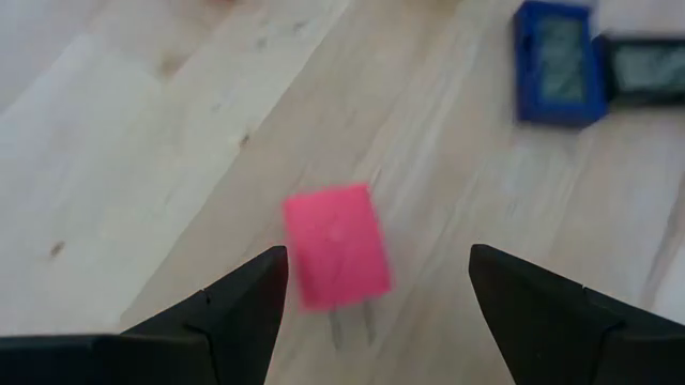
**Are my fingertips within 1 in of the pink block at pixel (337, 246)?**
yes

